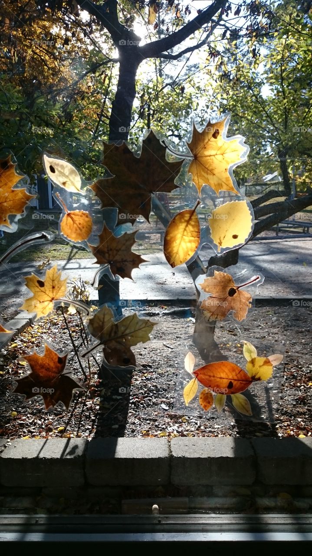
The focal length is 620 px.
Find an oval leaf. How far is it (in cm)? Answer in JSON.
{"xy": [182, 237], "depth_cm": 103.1}
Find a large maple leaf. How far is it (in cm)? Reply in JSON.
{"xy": [136, 178], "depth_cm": 100.4}
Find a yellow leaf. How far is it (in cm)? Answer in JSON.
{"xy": [215, 156], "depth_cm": 101.4}
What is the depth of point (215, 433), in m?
1.24
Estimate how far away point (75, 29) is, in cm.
117.1
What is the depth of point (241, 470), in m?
1.14
